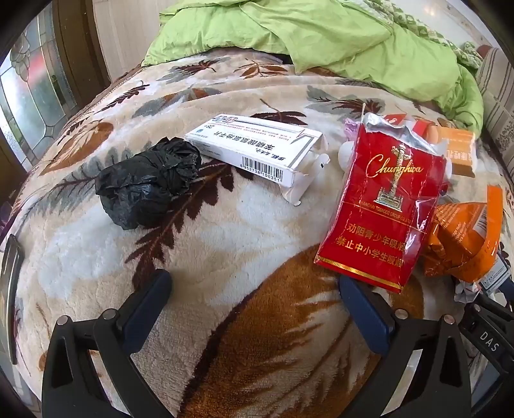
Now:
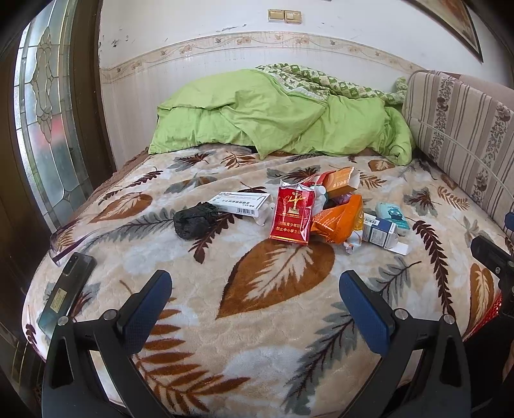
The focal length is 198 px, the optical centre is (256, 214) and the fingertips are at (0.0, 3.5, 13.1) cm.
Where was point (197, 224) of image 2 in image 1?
[134, 205]
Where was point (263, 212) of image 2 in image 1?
[303, 176]
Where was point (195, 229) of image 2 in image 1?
[131, 214]
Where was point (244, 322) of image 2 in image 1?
out of view
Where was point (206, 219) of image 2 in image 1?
[160, 186]
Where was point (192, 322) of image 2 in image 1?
out of view
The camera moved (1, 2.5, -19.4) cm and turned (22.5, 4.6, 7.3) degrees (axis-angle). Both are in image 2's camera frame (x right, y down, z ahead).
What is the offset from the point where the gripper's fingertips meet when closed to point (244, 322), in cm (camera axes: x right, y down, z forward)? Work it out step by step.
In image 1: out of view, so can't triangulate
Estimated depth ≈ 18.0 cm
Right of the camera ≈ -1.2 cm
Down from the camera ≈ 11.1 cm
From the fingertips = (right, down, depth) - fingertips = (-1.2, 11.1, 18.0) - (0.0, 3.5, 13.1) = (-1.2, 7.6, 4.9) cm
Between the fingers? no
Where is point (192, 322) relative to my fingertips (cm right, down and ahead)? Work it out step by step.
In image 1: out of view, so can't triangulate
Estimated depth ≈ 17.8 cm
Right of the camera ≈ -6.7 cm
Down from the camera ≈ 11.3 cm
From the fingertips = (right, down, depth) - fingertips = (-6.7, 11.3, 17.8) - (0.0, 3.5, 13.1) = (-6.7, 7.8, 4.7) cm
Between the fingers? no
